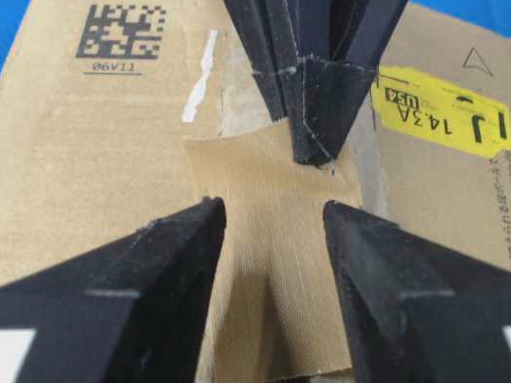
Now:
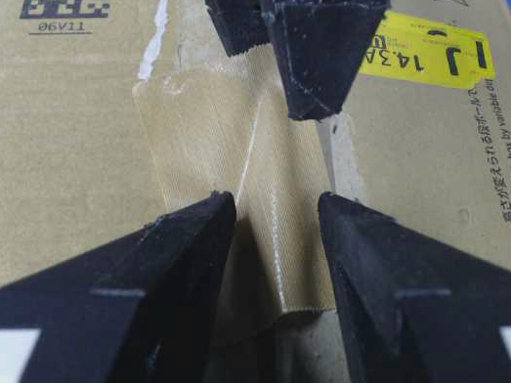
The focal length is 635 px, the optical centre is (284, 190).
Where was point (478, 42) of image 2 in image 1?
[500, 113]
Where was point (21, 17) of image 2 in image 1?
[76, 56]
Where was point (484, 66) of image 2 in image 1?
[504, 137]
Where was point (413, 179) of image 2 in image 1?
[434, 242]
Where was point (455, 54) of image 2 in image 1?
[480, 122]
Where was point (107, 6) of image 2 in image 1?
[157, 48]
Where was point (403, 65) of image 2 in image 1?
[433, 128]
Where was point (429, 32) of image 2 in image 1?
[458, 98]
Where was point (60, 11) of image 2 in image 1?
[113, 51]
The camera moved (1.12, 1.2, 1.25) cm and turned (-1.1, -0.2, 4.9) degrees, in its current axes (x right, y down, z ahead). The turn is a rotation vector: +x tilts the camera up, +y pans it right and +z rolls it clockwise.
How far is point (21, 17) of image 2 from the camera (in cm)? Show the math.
Match in image 1: (76, 56)
Lens distortion: small
With the camera's turn undone = (76, 56) rotated by (1.1, 0.2, -4.9) degrees = (66, 62)
Shift in x = 66 - 21 = 45 px
Pixels from centre = 66 - 284 = -218 px
Depth = (focal length * move right - pixels from centre * move ahead) / shift = (635 * 1.12 - (-218) * 1.25) / 45 = (711.2 - (-272.5)) / 45 = 983.7 / 45 = 21.9 cm
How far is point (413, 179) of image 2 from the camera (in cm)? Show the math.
Match in image 1: (434, 242)
Lens distortion: small
With the camera's turn undone = (434, 242) rotated by (1.1, 0.2, -4.9) degrees = (440, 217)
Shift in y = 217 - 179 = 38 px
Pixels from centre = 217 - 190 = 27 px
Depth = (focal length * move down - pixels from centre * move ahead) / shift = (635 * 1.2 - 27 * 1.25) / 38 = (762 - 33.75) / 38 = 728.25 / 38 = 19.2 cm
